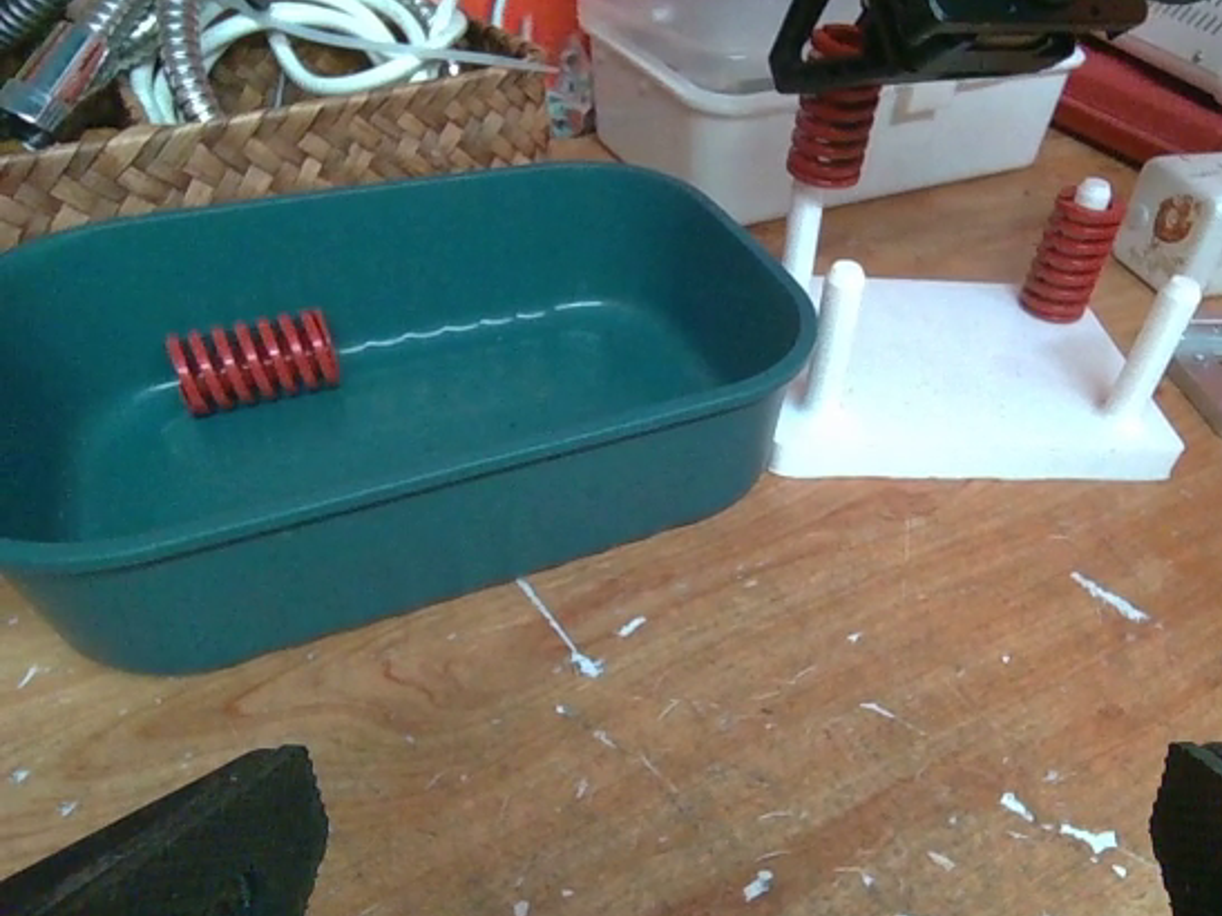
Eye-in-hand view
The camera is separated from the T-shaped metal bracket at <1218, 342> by 399 millimeters.
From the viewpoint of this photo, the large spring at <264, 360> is 312 millimeters away.
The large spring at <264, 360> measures 28 millimeters across.
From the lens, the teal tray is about 361 millimeters away.
